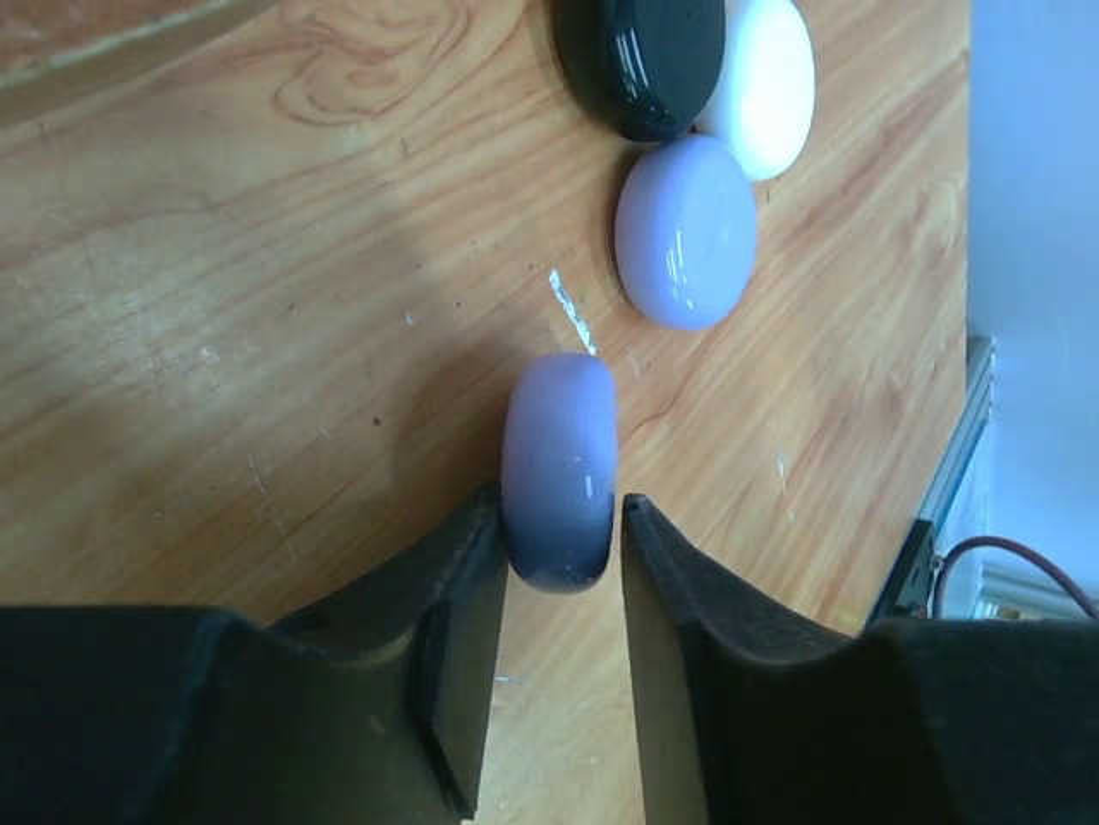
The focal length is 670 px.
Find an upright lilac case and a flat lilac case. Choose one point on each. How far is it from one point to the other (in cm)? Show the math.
Upright lilac case: at (558, 452), depth: about 11.8 cm
Flat lilac case: at (686, 232), depth: about 16.0 cm
Difference across the image: about 5.9 cm
Depth difference = 16.0 - 11.8 = 4.2 cm
Total distance = sqrt(difference across the image^2 + depth difference^2) = sqrt(5.9^2 + 4.2^2) = 7.2 cm
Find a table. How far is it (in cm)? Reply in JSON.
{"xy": [258, 258], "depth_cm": 10.5}
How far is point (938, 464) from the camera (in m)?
0.483
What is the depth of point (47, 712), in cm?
3.1
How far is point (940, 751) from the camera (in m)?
0.030
